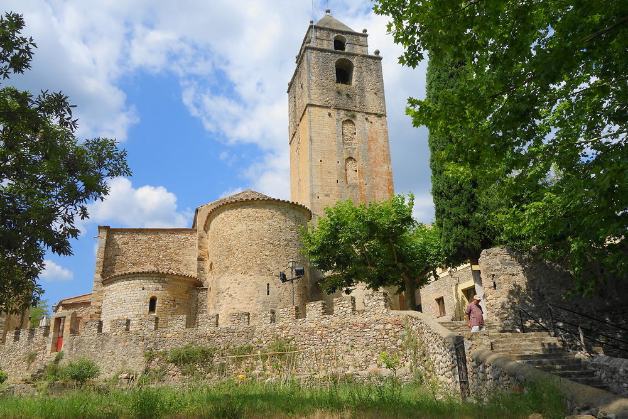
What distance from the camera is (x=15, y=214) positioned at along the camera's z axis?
7488 millimetres

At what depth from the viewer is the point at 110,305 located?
2130 centimetres

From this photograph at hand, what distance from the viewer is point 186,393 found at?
424 inches

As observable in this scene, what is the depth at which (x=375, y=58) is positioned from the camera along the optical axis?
3619 centimetres

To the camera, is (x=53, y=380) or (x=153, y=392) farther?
(x=53, y=380)

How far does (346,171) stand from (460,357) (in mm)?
23066

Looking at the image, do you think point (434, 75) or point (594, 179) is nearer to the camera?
point (594, 179)

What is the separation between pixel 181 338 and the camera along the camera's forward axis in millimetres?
16969

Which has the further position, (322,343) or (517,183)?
(322,343)

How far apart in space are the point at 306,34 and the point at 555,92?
30.6m

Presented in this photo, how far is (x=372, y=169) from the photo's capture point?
3275 centimetres

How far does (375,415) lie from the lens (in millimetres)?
7254

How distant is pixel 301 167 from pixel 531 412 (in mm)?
27014

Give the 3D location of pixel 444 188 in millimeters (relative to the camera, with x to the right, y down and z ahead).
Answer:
(4766, -754, 16734)

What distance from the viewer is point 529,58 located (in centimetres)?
705

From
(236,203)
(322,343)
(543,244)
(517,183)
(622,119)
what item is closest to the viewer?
(622,119)

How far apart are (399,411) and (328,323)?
8.23 meters

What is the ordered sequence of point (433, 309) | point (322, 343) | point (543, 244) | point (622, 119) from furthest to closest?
point (433, 309) → point (322, 343) → point (543, 244) → point (622, 119)

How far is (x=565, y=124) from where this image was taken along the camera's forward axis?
9.15 meters

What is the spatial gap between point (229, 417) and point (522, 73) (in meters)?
7.09

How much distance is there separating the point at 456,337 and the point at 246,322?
8749 millimetres

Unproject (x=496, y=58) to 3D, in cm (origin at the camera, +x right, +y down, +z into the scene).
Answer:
(286, -237, 721)

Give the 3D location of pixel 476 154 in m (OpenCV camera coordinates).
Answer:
(2.74, -0.93, 7.77)
